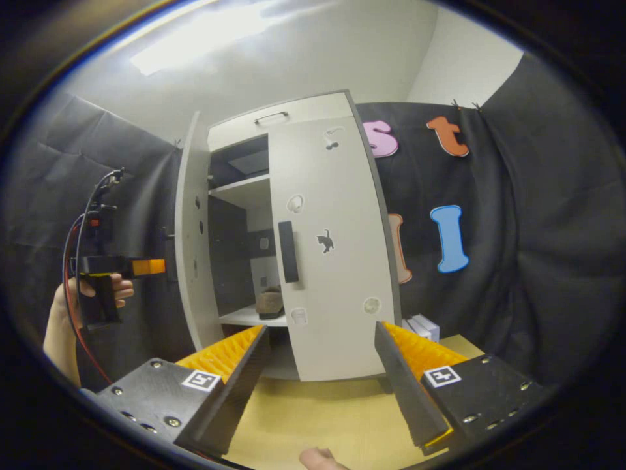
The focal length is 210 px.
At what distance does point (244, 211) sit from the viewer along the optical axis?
2.785 feet

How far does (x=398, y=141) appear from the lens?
0.830 meters

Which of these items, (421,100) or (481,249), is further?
(421,100)

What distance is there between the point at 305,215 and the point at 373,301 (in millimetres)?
291

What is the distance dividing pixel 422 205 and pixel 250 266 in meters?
0.789

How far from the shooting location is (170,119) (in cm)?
136.7

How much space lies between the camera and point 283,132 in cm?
56.5

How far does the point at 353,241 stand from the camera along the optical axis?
0.490m

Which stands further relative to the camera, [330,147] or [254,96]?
[254,96]

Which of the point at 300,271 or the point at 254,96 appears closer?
the point at 300,271

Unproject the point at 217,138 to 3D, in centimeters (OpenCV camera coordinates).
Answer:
(-34.0, -38.9, 61.1)

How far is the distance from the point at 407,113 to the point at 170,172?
131.4 centimetres

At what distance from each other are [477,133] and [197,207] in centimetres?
134.3

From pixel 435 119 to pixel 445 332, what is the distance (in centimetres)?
121.6

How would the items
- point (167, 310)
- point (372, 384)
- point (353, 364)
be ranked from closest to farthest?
point (353, 364) < point (372, 384) < point (167, 310)

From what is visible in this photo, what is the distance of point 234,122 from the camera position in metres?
0.613

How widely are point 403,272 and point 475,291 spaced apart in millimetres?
403

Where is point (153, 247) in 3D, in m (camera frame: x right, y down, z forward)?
(-0.771, 0.060, 0.794)

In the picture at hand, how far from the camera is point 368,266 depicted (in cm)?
47.6

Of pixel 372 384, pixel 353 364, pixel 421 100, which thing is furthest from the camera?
pixel 421 100

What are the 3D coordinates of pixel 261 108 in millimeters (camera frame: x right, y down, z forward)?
(-188, -511, 603)

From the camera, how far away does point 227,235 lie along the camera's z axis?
2.336 ft

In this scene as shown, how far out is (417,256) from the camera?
0.796m
